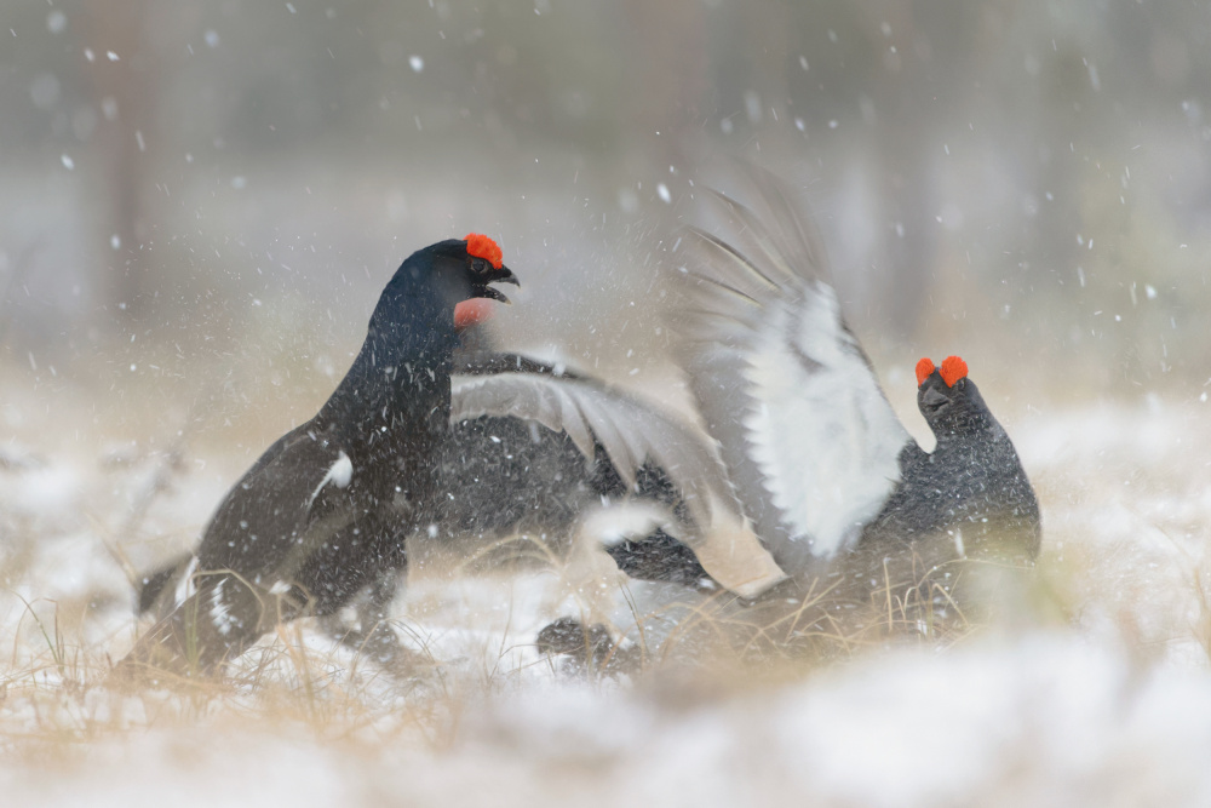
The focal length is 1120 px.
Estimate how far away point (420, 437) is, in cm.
84.2
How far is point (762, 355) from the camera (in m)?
0.871
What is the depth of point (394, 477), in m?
0.836
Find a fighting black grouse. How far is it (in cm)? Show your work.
Pixel: (333, 477)
Edges: (191, 670), (497, 248)
Apparent span = √((497 - 191)² + (670 - 248)²) = 521 px
Real span ≈ 39.0 cm
Depth = focal length × real span / apparent span = 1120 × 39.0 / 521 = 83.8 cm
